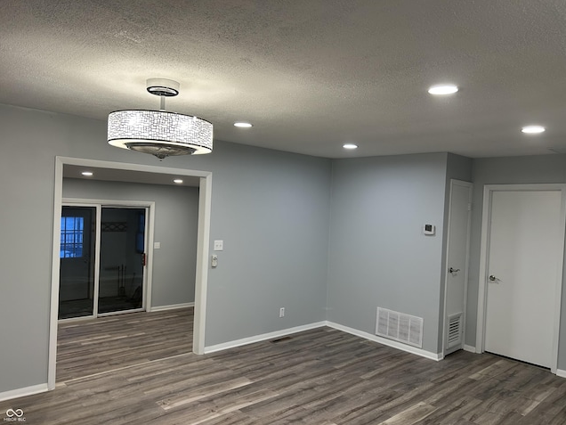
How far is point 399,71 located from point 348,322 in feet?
14.5

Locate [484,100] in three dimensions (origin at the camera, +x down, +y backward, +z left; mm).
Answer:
(-703, -2654, -1264)

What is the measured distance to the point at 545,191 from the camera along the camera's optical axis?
484 cm

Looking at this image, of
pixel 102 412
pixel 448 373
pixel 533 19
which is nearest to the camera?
pixel 533 19

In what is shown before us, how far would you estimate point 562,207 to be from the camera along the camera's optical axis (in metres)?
4.66

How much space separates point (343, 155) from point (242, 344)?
2763mm

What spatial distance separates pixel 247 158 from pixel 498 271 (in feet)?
11.1

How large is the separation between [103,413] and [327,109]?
296 cm

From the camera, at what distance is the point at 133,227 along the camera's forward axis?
7.34 metres

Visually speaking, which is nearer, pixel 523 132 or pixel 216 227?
pixel 523 132

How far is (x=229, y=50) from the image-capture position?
2.00m

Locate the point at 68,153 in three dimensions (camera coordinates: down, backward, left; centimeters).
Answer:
(-52, -376, 190)

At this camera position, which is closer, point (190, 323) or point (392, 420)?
point (392, 420)

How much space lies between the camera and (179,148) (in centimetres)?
236

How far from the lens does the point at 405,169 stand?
5.32m

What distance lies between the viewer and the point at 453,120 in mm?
3292

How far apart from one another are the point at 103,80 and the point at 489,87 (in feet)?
7.50

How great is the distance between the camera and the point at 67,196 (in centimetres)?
636

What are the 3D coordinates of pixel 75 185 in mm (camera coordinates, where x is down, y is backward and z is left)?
(-406, -6425, 3155)

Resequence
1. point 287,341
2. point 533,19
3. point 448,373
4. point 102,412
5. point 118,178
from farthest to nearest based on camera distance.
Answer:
point 118,178 > point 287,341 > point 448,373 > point 102,412 > point 533,19

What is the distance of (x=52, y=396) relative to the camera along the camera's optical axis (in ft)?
11.9

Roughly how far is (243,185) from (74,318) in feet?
11.6

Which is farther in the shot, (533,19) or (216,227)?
(216,227)
